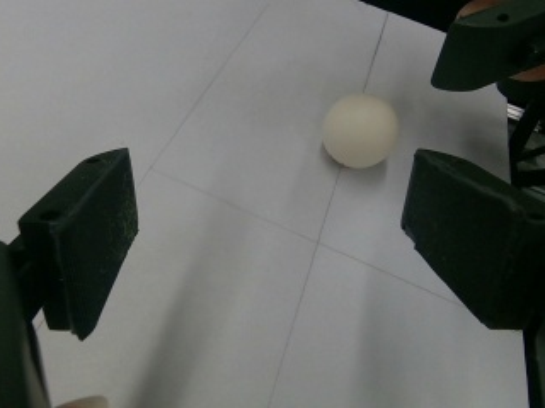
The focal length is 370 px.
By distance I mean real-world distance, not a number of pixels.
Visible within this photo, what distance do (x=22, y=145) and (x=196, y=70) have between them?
0.366 feet

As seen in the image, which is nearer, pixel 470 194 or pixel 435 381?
pixel 470 194

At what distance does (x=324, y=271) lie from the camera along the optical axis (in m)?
0.176

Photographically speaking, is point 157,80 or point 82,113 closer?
point 82,113

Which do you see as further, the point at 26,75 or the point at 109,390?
the point at 26,75

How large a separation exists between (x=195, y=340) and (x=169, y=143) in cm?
10.4

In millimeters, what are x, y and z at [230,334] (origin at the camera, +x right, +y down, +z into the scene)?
(-17, 53, 149)

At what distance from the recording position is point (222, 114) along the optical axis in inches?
8.57

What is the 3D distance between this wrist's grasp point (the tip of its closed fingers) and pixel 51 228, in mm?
60

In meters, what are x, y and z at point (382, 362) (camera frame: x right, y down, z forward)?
(0.046, 0.067, 0.159)

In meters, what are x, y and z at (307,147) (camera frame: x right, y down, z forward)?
(0.020, -0.034, 0.219)

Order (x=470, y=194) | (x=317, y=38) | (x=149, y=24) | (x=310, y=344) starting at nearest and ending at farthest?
(x=470, y=194) → (x=310, y=344) → (x=149, y=24) → (x=317, y=38)

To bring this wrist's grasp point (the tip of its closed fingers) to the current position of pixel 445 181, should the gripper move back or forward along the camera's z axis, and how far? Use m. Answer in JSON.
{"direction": "back", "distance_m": 0.033}

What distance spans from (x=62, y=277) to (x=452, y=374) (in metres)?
0.164

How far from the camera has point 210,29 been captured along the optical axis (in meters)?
0.262

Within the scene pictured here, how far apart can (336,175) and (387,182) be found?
31 millimetres

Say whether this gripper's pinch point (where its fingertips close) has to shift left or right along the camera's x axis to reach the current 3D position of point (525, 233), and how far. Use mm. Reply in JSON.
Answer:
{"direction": "right", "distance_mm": 41}

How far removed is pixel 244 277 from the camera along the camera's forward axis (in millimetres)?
164

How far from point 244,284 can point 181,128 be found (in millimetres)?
96

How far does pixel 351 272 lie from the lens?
17.9cm

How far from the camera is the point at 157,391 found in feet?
0.428

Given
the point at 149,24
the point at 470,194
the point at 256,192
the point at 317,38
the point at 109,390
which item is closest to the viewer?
the point at 470,194

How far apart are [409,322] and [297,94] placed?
0.152 metres

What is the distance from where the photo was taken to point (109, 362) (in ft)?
0.430

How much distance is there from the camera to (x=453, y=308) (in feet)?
0.599

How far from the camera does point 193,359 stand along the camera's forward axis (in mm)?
140

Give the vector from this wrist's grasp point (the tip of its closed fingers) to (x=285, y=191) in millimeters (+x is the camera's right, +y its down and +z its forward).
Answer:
(9, -2, 89)
